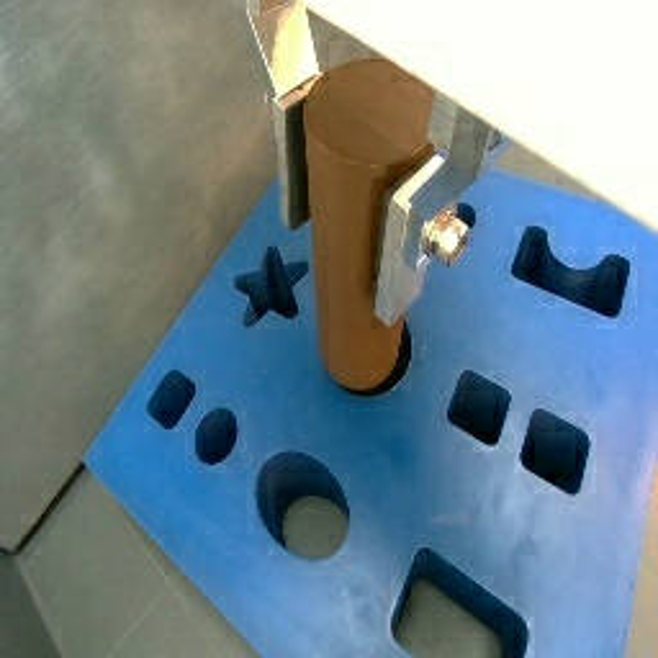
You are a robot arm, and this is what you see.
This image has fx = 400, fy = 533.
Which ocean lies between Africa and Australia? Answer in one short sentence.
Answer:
The Indian Ocean lies between Africa and Australia.
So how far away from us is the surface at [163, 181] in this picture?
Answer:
28.7 centimetres
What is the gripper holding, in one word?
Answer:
Cylinder
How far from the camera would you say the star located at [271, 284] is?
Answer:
25.4 centimetres
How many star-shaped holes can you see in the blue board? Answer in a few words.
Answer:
Just one
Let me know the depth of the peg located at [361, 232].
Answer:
13.7 centimetres
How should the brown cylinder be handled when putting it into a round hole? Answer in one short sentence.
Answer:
Grip it firmly by its sides, keep it upright and lined up with the hole, and lower it gently.
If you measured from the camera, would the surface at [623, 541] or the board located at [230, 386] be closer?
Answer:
the surface at [623, 541]
